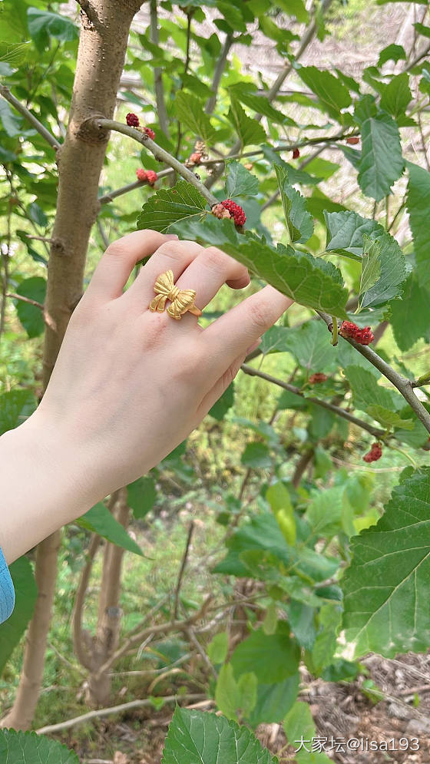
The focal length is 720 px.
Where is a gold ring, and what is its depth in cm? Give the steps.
Location: (173, 296)
Edge pixels: (154, 284), (200, 315)
Size in pixels = √((200 − 154)² + (315 − 284)²) = 55 px
Physical size ≈ 2.3 cm
Distance = focal length × physical size / size in pixels = 720 × 2.3 / 55 = 30.1 cm
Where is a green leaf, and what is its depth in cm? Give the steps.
Location: (378, 153)
Edge pixels: (368, 96), (379, 200)
Size in pixels = √((379 − 368)² + (200 − 96)²) = 105 px
Physical size ≈ 5.7 cm
Distance = focal length × physical size / size in pixels = 720 × 5.7 / 105 = 39.1 cm
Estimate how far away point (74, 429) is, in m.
0.30
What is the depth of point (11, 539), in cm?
28.6
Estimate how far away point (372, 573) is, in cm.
31.4
